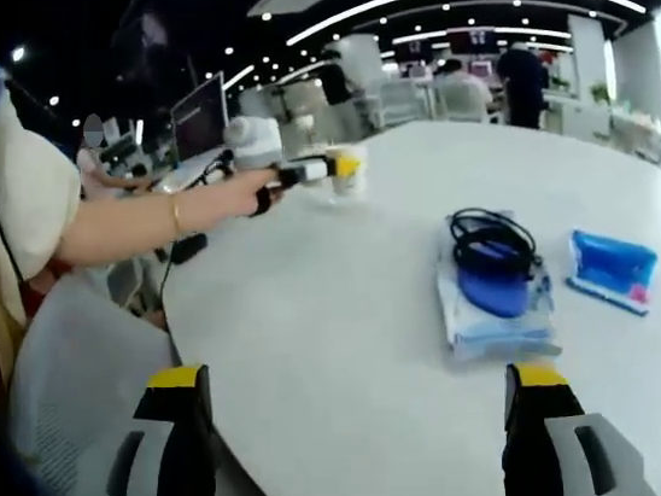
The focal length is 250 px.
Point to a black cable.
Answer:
(492, 268)

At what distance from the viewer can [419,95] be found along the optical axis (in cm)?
248.2

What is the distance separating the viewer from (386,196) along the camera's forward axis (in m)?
0.458

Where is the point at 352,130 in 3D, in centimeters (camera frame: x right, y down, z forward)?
(29.4, -170.9, 345.1)

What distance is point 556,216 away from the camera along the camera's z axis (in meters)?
0.274

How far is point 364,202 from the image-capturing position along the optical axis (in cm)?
46.1

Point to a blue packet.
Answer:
[613,266]

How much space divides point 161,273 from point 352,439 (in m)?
0.526

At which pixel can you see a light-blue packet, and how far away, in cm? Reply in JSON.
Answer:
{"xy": [496, 322], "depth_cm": 18.8}

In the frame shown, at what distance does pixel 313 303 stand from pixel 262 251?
0.172 meters

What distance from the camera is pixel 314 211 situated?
1.594ft

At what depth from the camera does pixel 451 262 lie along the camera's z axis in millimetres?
265

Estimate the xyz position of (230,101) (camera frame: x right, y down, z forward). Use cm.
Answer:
(-209.7, -296.8, 434.1)

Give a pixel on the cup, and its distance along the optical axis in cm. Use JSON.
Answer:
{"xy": [357, 186], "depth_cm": 40.9}

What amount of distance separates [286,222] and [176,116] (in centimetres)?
66.7

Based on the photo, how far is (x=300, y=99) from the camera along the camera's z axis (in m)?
4.447

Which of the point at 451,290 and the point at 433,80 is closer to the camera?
the point at 451,290

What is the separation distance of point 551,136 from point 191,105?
1214 millimetres

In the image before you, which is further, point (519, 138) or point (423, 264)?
point (519, 138)

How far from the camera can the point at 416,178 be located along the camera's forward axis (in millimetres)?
493

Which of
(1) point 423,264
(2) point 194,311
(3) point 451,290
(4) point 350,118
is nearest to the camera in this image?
(3) point 451,290
